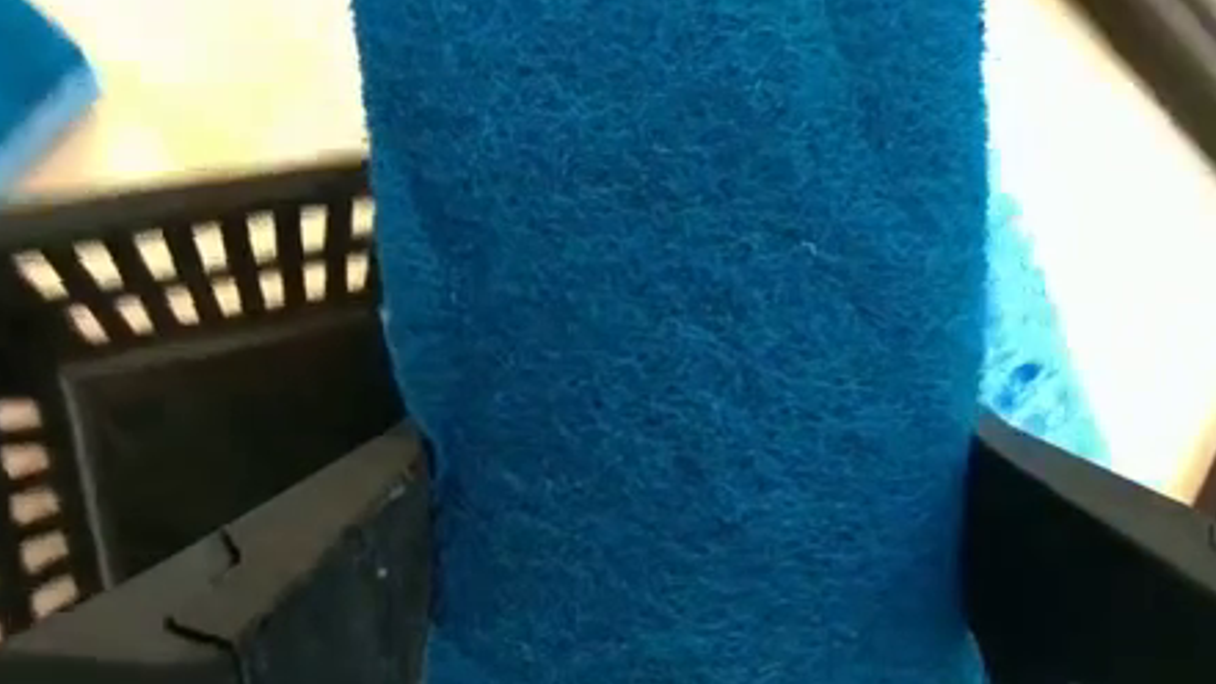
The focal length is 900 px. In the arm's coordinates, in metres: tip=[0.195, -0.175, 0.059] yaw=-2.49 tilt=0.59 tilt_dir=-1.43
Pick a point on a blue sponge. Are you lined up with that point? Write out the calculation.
Blue sponge: at (668, 343)
Where the gripper would land: (706, 464)
Offset right in the image ≈ -0.014 m
Offset up in the image ≈ 0.011 m
Image right, in the arm's axes = (cos(yaw), sin(yaw)) = (cos(-2.49), sin(-2.49)) = (-0.795, -0.606)
Image up, in the arm's axes = (-sin(yaw), cos(yaw)) = (0.606, -0.795)
Move = offset right · image right + offset up · image up = -0.014 · (-0.795, -0.606) + 0.011 · (0.606, -0.795) = (0.018, 0.000) m
Goal = tip + move = (0.195, -0.175) + (0.018, 0.000) = (0.213, -0.175) m
Length of the move = √(0.018² + 0.000²) = 0.018 m
Lined up (within 0.02 m)? 0.018 < 0.02, so yes
